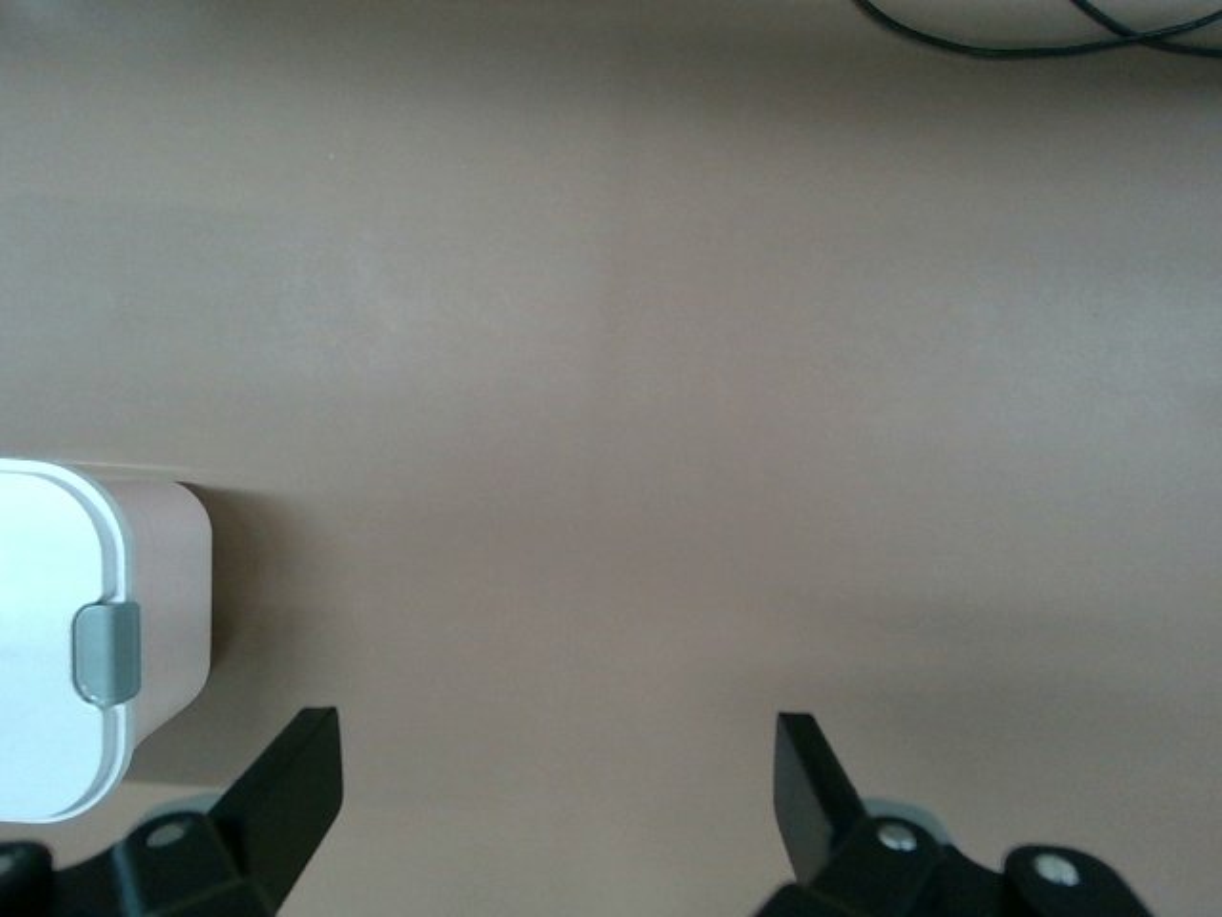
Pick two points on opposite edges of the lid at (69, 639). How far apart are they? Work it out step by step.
Physical span ≈ 22.2 cm
Opposite edges: (69, 469), (69, 816)
Span in pixels = 816 - 469 = 347 px
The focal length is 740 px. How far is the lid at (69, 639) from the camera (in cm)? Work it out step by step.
Depth = focal length × physical span / span in pixels = 740 × 22.2 / 347 = 47.3 cm
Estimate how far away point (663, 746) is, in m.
0.61
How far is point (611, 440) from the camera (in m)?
0.59
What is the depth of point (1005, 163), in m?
0.56
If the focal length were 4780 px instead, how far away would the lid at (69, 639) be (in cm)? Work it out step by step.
Depth = focal length × physical span / span in pixels = 4780 × 22.2 / 347 = 305.8 cm
